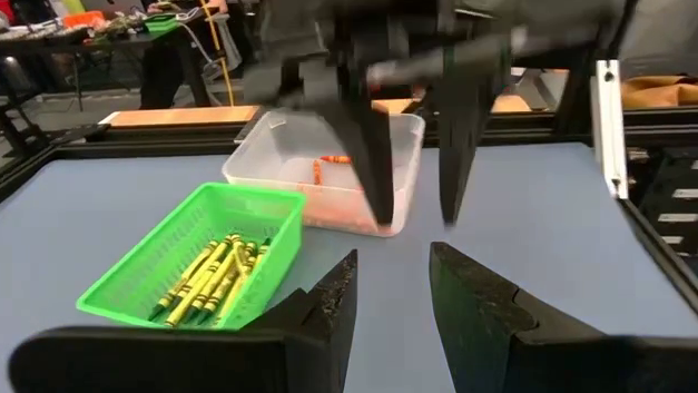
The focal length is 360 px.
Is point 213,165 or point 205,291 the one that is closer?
point 205,291

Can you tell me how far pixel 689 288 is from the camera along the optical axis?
27.7 cm

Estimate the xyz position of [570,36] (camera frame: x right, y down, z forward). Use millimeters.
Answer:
(90, -65, 144)

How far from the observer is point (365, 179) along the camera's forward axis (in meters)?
0.193

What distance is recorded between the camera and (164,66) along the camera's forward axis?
194.9cm

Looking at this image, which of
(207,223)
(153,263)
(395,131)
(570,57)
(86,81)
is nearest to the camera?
(570,57)

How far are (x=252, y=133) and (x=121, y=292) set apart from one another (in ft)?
0.648

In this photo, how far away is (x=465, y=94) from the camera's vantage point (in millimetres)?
160

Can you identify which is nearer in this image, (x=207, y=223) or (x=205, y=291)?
(x=205, y=291)

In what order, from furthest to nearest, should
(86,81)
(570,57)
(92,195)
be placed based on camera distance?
(86,81) → (92,195) → (570,57)

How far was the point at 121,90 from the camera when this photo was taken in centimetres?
323.1

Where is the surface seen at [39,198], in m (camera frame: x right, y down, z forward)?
(-0.389, 0.003, 0.454)

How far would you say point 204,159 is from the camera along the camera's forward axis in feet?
1.638

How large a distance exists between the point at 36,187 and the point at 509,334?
60.6 cm

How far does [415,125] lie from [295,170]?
0.516 feet

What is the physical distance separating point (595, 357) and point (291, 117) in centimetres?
41.5

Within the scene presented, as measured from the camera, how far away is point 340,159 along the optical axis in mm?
442

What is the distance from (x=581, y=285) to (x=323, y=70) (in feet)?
0.880

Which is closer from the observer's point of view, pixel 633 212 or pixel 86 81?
pixel 633 212

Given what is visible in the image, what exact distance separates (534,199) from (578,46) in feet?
0.794

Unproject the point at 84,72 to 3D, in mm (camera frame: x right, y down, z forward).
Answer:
(-2370, -1106, 3234)

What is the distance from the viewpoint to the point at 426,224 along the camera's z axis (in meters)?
0.361

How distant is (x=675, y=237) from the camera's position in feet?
1.650
